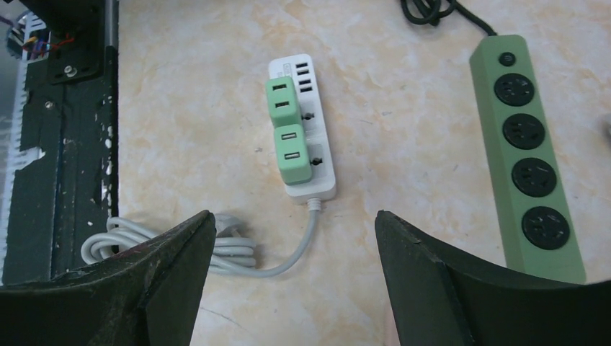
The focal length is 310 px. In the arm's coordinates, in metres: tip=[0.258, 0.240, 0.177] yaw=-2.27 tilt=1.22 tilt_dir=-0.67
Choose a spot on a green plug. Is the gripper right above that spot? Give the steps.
Green plug: pixel (291, 155)
Where the gripper would land: (313, 253)
Gap right in the image ~ -0.014 m
Gap up in the image ~ 0.071 m
Image right, in the arm's axes = (cos(yaw), sin(yaw)) = (cos(-2.27), sin(-2.27)) = (-0.644, -0.765)
Image up, in the arm's axes = (-sin(yaw), cos(yaw)) = (0.765, -0.644)
Move = gap right * image right + gap up * image up = -0.014 * (-0.644, -0.765) + 0.071 * (0.765, -0.644) = (0.063, -0.035) m
New position = tip + move = (0.258, 0.240) + (0.063, -0.035) = (0.321, 0.205) m
Length of the move = sqrt(0.063**2 + (-0.035)**2) = 0.072 m
Lined up (within 0.02 m)? 0.072 >= 0.02, so no
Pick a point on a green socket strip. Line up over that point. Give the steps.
Green socket strip: pixel (537, 233)
Where the gripper would land: (313, 253)
Gap right in the image ~ 0.190 m
Gap up in the image ~ 0.011 m
Image right, in the arm's axes = (cos(yaw), sin(yaw)) = (cos(-2.27), sin(-2.27)) = (-0.644, -0.765)
Image up, in the arm's axes = (-sin(yaw), cos(yaw)) = (0.765, -0.644)
Move = gap right * image right + gap up * image up = 0.190 * (-0.644, -0.765) + 0.011 * (0.765, -0.644) = (-0.114, -0.152) m
New position = tip + move = (0.258, 0.240) + (-0.114, -0.152) = (0.144, 0.088) m
Length of the move = sqrt((-0.114)**2 + (-0.152)**2) = 0.190 m
Lined up to begin with (within 0.02 m)? 0.190 >= 0.02, so no
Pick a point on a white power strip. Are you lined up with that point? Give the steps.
White power strip: pixel (293, 66)
Where the gripper would land: (313, 253)
Gap right in the image ~ -0.019 m
Gap up in the image ~ 0.193 m
Image right, in the arm's axes = (cos(yaw), sin(yaw)) = (cos(-2.27), sin(-2.27)) = (-0.644, -0.765)
Image up, in the arm's axes = (-sin(yaw), cos(yaw)) = (0.765, -0.644)
Move = gap right * image right + gap up * image up = -0.019 * (-0.644, -0.765) + 0.193 * (0.765, -0.644) = (0.160, -0.110) m
New position = tip + move = (0.258, 0.240) + (0.160, -0.110) = (0.418, 0.130) m
Length of the move = sqrt(0.160**2 + (-0.110)**2) = 0.194 m
Lined up (within 0.02 m)? 0.194 >= 0.02, so no
